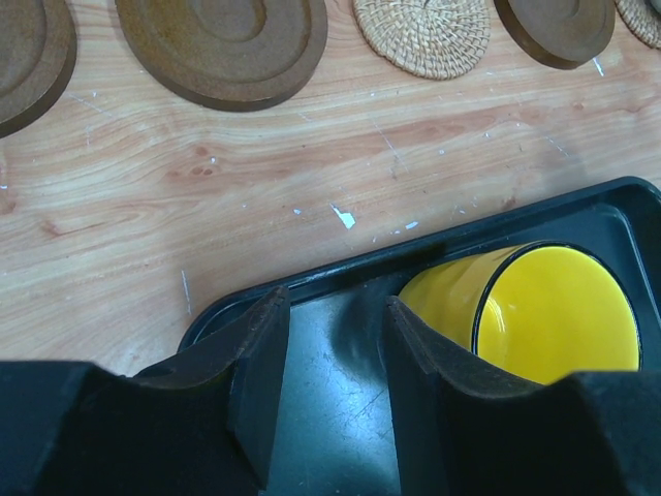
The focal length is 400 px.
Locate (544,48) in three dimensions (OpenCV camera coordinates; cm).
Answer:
(14.8, -14.5, 28.4)

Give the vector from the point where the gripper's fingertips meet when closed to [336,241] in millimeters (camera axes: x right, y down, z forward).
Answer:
(0, -24, 77)

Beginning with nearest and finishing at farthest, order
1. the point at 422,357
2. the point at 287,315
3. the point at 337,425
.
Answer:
1. the point at 422,357
2. the point at 287,315
3. the point at 337,425

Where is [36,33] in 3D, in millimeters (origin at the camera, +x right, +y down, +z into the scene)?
(-137, -99, 182)

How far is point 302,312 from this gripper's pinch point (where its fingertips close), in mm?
68

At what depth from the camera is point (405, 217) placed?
242mm

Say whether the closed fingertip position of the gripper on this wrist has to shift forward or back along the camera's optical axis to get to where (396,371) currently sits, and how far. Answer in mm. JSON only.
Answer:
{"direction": "back", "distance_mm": 39}

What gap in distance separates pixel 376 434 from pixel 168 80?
213mm

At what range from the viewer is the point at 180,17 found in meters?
0.204

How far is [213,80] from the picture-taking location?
0.204 metres

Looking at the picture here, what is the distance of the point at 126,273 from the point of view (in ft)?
0.624

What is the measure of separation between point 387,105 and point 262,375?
197 mm

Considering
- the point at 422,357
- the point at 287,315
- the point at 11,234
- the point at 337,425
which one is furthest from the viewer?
the point at 337,425

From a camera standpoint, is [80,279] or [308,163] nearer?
[80,279]

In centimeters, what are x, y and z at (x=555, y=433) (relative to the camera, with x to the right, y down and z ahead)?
(2.1, 1.7, 3.8)

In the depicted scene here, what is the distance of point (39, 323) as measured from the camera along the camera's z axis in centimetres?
17.6

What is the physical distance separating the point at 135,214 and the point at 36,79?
7.2 centimetres

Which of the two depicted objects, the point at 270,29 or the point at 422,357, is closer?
the point at 422,357

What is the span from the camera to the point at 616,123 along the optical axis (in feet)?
1.026

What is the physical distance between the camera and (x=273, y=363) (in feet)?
0.375

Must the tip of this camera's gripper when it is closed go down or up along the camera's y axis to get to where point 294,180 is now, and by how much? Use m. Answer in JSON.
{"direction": "up", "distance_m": 0.058}

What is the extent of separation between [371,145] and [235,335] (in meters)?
0.171

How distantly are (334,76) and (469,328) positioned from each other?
0.167 metres

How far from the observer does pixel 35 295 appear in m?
0.177

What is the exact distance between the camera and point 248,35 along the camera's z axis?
8.54 inches

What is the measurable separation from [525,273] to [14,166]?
24.6 cm
